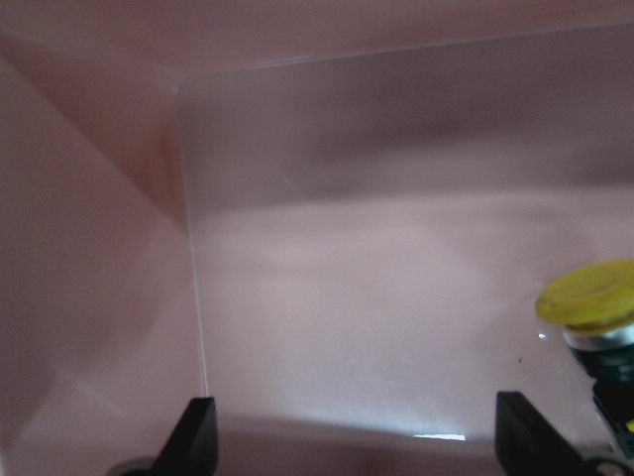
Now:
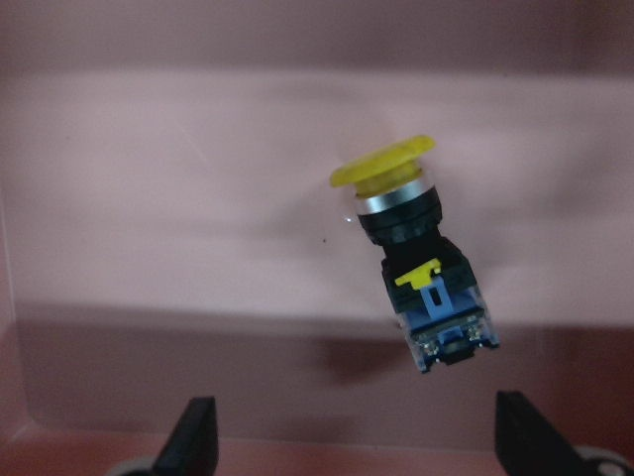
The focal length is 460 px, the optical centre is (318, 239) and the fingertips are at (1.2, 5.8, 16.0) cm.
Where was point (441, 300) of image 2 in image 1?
out of view
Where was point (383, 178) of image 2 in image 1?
[609, 318]
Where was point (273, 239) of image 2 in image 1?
[464, 358]
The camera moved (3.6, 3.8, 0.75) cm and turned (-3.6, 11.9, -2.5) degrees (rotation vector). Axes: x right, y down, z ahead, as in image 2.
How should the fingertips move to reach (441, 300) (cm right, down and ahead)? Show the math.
Same point in image 1: out of view, so can't triangulate
Estimated depth ~ 15.3 cm
Right of the camera = (x - centre x) * depth / focal length = (441 - 318) * 15.3 / 460 = 4.1 cm
Down from the camera = (y - centre y) * depth / focal length = (300 - 239) * 15.3 / 460 = 2.0 cm
From the fingertips = (right, down, depth) - fingertips = (4.1, 2.0, 15.3) - (1.2, 5.8, 16.0) = (2.9, -3.8, -0.7) cm
Would the fingertips close on that exact spot? no
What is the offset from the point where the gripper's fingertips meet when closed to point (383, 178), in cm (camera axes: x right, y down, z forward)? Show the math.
Same point in image 1: (609, 318)
Lens distortion: small
With the camera's turn undone = (609, 318) rotated by (3.6, -11.9, 2.5) degrees = (485, 292)
Shift in y = 292 - 178 = 114 px
Pixels from centre = 292 - 239 = 53 px
Depth = (focal length * move down - pixels from centre * move ahead) / shift = (460 * 3.8 - 53 * 0.75) / 114 = (1748 - 39.75) / 114 = 1708.25 / 114 = 15.0 cm
Right of the camera = (x - centre x) * depth / focal length = (383 - 318) * 15.0 / 460 = 2.1 cm
Down from the camera = (y - centre y) * depth / focal length = (178 - 239) * 15.0 / 460 = -2.0 cm
From the fingertips = (right, down, depth) - fingertips = (2.1, -2.0, 15.0) - (1.2, 5.8, 16.0) = (0.9, -7.8, -1.0) cm
Would the fingertips close on that exact spot? no
